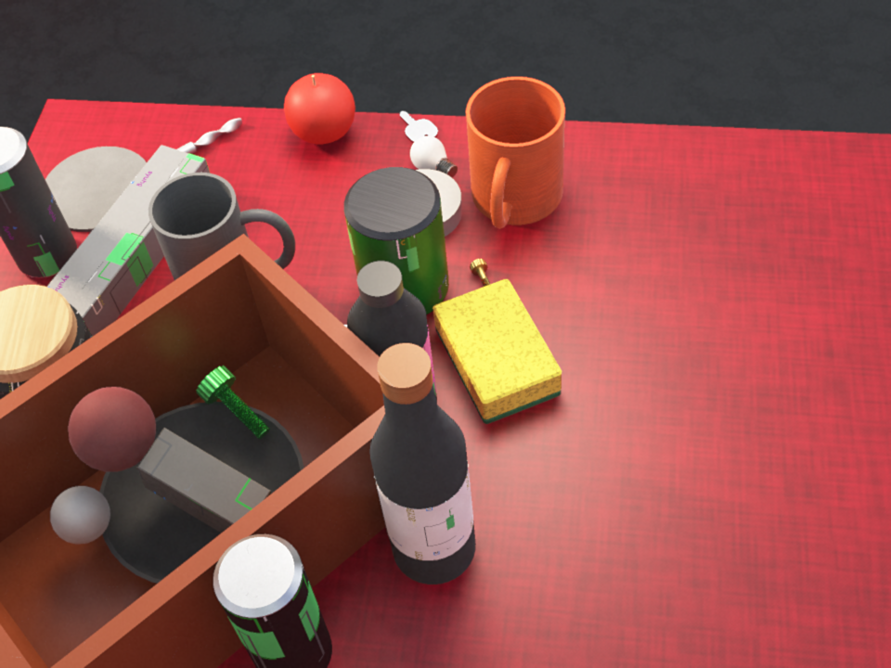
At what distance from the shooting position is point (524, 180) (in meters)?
0.973

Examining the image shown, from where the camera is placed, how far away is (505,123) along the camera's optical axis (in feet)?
3.362

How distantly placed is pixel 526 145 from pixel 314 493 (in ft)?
1.135

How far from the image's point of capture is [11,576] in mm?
852

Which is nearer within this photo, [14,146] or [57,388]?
[57,388]

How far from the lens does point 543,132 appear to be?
3.352ft

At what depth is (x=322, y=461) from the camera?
756 mm

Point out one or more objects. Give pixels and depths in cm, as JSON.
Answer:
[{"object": "can", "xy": [30, 211], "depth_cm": 95.3}, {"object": "mug", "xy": [516, 165], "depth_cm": 95.8}]

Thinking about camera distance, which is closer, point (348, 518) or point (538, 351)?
point (348, 518)

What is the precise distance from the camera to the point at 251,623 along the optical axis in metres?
0.694

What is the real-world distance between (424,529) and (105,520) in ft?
0.750

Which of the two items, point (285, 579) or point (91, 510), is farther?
point (91, 510)

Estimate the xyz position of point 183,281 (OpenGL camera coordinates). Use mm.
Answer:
(-188, 38, -850)

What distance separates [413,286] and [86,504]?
0.293m

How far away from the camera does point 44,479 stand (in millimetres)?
860

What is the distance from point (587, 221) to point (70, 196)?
46.3 cm

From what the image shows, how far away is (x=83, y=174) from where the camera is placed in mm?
1081

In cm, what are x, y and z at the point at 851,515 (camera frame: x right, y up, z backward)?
(28.8, -12.9, -84.1)
